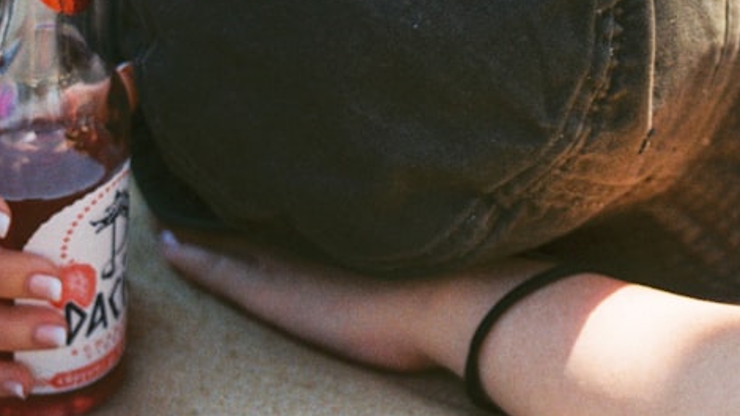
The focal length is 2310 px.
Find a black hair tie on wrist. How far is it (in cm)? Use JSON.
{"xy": [493, 319], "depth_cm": 85.8}
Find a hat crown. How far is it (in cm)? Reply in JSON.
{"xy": [444, 2], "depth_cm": 76.2}
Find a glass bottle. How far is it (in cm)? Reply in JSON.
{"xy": [54, 101], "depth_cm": 82.3}
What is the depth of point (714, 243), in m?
0.877
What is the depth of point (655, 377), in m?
0.824
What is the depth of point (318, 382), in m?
0.891
